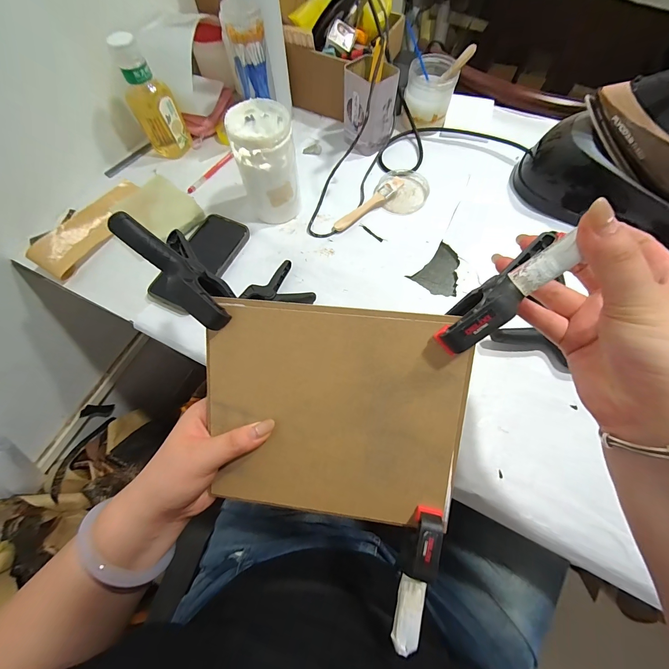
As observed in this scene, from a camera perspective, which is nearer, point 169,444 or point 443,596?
point 169,444

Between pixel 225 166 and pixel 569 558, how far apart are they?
0.741m

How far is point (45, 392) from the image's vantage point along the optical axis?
2.206 feet

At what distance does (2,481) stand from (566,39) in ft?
8.680

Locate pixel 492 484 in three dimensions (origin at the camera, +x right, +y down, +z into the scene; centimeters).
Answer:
(17.7, 16.8, 33.9)

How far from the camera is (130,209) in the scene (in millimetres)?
468

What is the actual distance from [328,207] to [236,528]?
51.8 cm

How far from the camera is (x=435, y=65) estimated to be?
0.531 m

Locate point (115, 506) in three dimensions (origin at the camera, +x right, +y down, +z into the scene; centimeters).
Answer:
(-18.9, 14.9, 26.2)

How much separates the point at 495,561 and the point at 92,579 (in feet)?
1.576

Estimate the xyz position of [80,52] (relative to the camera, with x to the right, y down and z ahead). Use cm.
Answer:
(-36.9, -40.9, 44.0)

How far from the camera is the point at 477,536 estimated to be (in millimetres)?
453

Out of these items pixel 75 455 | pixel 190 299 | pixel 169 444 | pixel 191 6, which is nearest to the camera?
pixel 190 299

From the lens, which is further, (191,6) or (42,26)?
(191,6)

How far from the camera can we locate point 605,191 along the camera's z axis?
525 millimetres

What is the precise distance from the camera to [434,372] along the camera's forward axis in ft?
0.752

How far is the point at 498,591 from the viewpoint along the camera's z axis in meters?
0.407

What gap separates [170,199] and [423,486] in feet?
1.763

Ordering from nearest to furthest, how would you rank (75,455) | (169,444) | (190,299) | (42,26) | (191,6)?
(190,299), (169,444), (42,26), (191,6), (75,455)

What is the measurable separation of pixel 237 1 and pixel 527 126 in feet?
1.687

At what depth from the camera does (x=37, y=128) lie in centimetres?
40.2

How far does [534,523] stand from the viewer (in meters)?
0.328

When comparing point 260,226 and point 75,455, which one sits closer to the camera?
point 260,226
